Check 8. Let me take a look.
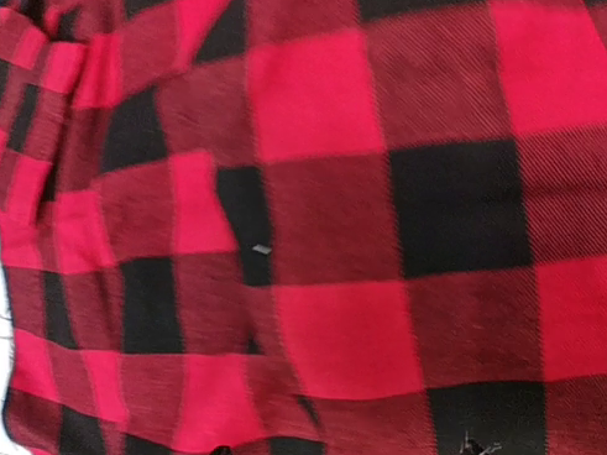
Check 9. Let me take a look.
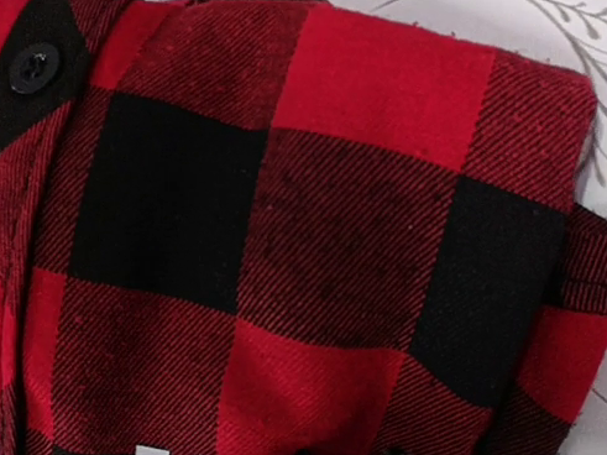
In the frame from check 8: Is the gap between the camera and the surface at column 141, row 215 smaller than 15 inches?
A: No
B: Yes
B: Yes
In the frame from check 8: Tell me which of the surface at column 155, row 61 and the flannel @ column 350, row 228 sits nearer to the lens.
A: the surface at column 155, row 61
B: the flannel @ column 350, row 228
B: the flannel @ column 350, row 228
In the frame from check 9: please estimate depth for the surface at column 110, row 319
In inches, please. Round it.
3 inches
